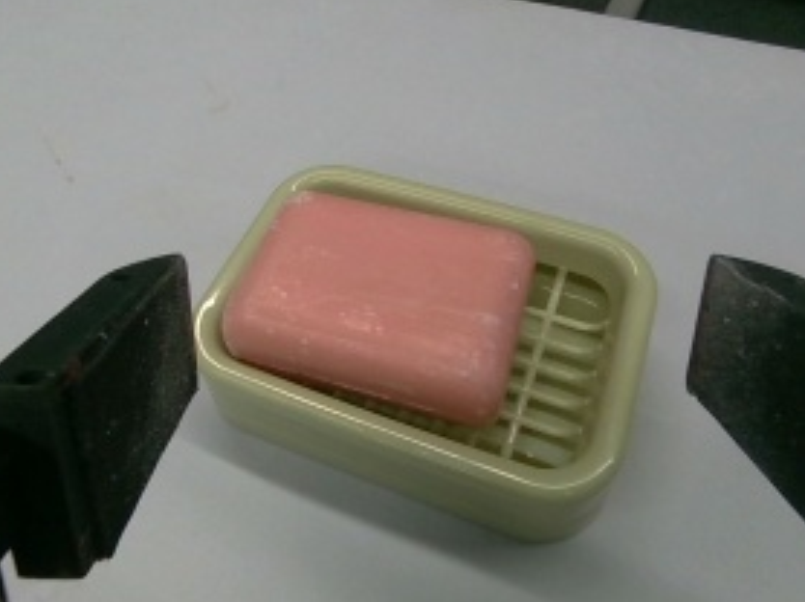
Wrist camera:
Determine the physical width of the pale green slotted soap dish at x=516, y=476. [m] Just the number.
0.12

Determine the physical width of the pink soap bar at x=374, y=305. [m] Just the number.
0.05

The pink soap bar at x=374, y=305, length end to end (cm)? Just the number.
7

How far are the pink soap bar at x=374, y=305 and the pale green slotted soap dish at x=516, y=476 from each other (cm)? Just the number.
5

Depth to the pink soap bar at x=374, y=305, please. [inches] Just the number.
6

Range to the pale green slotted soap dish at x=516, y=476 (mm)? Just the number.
148

